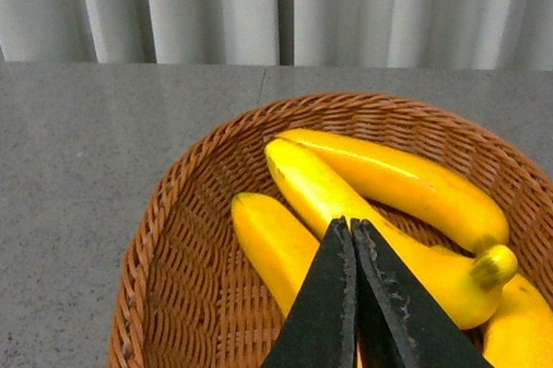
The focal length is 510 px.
Question: A card covers exactly one half of the image, right or left. Which half must it be if the curved banana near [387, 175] is hidden?
Answer: right

Question: If this photo were printed on thin paper and viewed from the printed side, on which side would the curved banana be: right or left?
Answer: right

